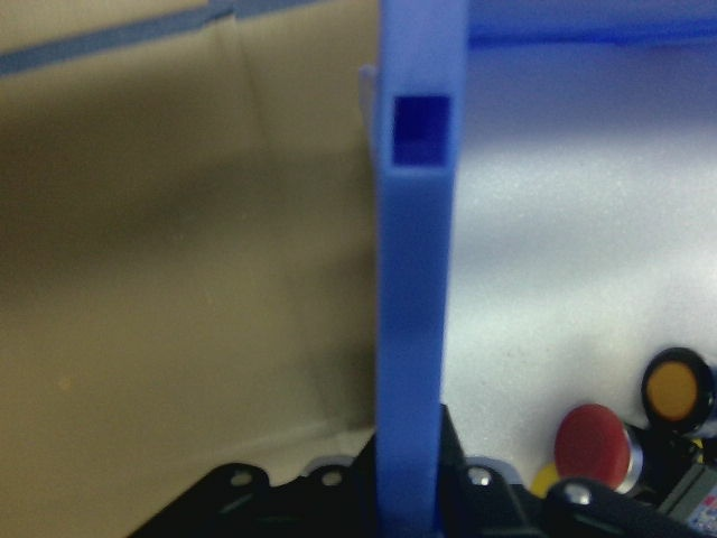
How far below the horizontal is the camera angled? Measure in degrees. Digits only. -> 72
